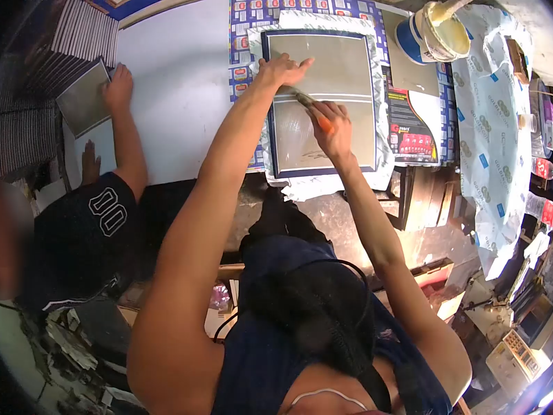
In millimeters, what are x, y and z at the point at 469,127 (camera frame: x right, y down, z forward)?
(655, -277, 454)

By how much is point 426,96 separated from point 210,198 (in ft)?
2.388

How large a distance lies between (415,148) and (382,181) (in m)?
0.164

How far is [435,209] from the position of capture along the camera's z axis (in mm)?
810

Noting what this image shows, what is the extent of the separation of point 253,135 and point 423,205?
2.835ft

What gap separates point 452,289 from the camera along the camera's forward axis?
59.14 inches

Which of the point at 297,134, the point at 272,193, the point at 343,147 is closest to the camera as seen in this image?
the point at 343,147

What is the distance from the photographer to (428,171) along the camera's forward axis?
0.729 meters

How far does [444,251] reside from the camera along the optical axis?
1686 mm

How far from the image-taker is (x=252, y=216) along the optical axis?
4.992ft

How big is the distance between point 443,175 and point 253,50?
3.075 ft

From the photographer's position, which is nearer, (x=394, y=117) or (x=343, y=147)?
(x=343, y=147)

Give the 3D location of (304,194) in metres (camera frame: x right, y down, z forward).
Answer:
(0.086, -0.040, 0.638)

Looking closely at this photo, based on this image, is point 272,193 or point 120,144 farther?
point 272,193

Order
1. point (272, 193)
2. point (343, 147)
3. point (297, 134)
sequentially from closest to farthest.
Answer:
point (343, 147) < point (297, 134) < point (272, 193)

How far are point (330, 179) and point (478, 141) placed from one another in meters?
0.567

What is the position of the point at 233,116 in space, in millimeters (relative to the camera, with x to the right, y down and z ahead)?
(-65, -132, 286)

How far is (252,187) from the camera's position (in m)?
1.419

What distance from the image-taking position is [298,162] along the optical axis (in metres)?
0.565

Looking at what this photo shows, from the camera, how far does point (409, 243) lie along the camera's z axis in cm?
159.2

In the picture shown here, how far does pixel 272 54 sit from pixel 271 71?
191 millimetres

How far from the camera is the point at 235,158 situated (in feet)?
0.914
